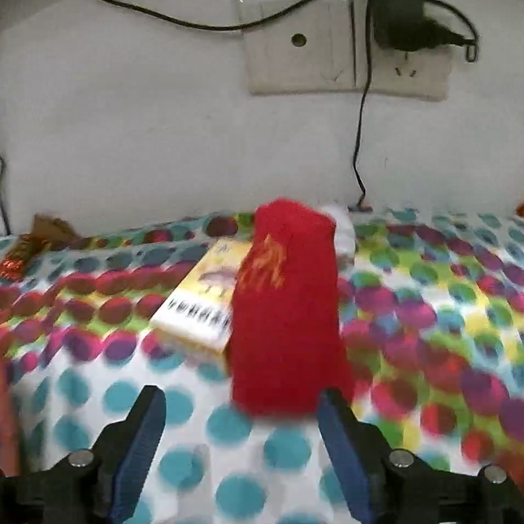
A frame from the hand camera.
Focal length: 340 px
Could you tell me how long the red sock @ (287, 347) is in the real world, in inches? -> approx. 4.0 inches
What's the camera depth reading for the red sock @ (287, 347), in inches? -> approx. 5.6 inches
